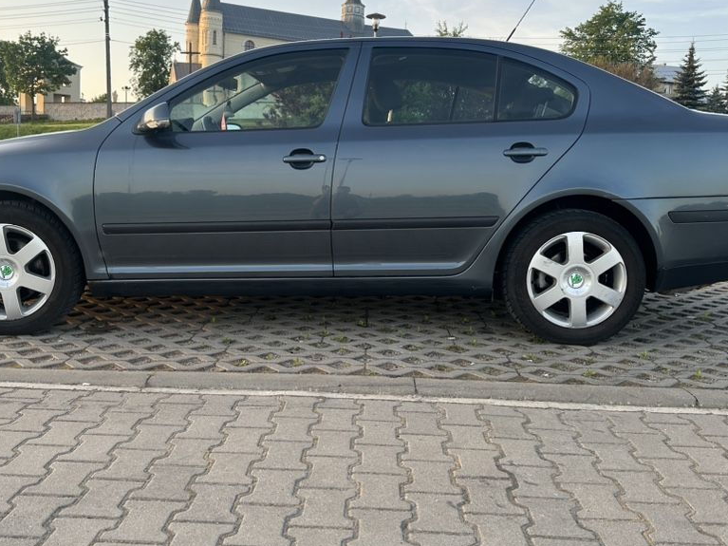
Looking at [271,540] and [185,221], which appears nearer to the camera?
[271,540]

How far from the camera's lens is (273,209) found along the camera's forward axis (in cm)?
440

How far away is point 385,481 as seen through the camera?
2.84 metres

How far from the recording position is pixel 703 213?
4.47m

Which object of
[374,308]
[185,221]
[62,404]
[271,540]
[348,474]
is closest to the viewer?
[271,540]

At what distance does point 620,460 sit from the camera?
3106 millimetres

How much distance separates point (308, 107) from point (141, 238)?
1221 mm

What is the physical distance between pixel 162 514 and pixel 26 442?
2.97 feet

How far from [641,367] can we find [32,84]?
83.0 meters

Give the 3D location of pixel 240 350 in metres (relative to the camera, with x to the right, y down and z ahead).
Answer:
(-0.70, 0.44, 4.44)

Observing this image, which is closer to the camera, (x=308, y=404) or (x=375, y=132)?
(x=308, y=404)

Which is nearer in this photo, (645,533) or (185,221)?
(645,533)

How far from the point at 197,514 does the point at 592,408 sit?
1988 millimetres

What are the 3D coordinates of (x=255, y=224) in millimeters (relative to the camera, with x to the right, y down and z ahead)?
(-613, -275, 4408)

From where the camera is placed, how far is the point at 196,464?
294 centimetres

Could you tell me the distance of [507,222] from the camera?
14.6 ft

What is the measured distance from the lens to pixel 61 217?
4425 millimetres

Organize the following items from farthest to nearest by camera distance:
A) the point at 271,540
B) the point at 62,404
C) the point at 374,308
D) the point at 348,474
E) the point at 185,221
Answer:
1. the point at 374,308
2. the point at 185,221
3. the point at 62,404
4. the point at 348,474
5. the point at 271,540

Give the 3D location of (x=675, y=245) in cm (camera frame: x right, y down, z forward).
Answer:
(177, -16, 448)

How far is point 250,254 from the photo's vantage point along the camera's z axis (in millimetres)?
4471

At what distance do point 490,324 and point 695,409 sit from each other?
164 centimetres

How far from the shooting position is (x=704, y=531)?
99.7 inches

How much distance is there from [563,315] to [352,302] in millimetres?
1669
